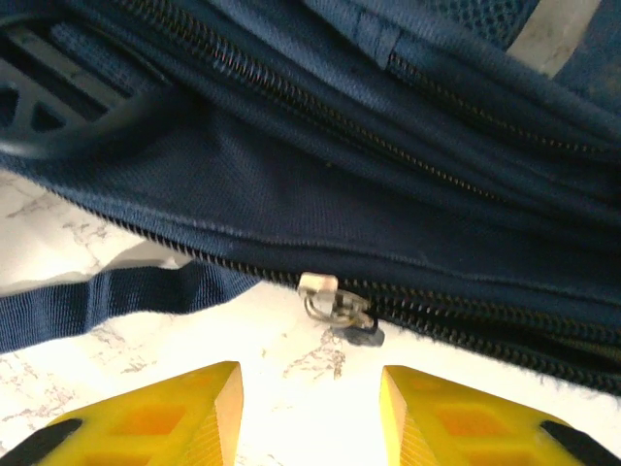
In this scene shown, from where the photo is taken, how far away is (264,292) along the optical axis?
16.0cm

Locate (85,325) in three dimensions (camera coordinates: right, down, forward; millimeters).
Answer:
(-99, 39, 167)

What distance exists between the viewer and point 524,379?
148 mm

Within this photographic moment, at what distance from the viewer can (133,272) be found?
6.45 inches

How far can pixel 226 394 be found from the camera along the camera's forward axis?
0.079m

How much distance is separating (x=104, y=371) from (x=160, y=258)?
0.183 feet

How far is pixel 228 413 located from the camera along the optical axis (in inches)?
3.22

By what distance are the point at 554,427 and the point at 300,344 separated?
0.106m

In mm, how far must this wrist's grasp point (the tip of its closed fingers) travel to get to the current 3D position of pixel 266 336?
69

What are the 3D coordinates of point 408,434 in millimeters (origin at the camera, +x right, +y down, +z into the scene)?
(18, 37, 70)

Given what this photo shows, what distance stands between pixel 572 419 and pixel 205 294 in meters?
0.153

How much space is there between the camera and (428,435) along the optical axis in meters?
0.060

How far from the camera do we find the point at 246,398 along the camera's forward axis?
0.522 ft

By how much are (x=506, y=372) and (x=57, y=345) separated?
19.1cm

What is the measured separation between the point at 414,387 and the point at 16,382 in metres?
0.184

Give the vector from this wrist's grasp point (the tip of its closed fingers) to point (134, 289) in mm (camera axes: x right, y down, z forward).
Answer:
(-76, -13, 69)

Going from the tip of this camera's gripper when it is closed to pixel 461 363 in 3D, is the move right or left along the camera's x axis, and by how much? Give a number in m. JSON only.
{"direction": "right", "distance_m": 0.059}

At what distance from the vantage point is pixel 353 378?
6.10 inches

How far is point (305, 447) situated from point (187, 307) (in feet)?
0.247

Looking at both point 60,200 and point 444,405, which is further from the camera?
point 60,200

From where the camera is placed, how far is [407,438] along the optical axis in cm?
7.1

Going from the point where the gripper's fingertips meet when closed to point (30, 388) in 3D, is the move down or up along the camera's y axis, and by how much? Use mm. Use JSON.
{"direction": "down", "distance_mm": 32}

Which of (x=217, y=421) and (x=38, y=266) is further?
(x=38, y=266)

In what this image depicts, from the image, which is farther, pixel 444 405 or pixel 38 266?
pixel 38 266

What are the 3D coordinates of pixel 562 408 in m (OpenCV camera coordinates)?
(0.097, 0.067, 0.146)
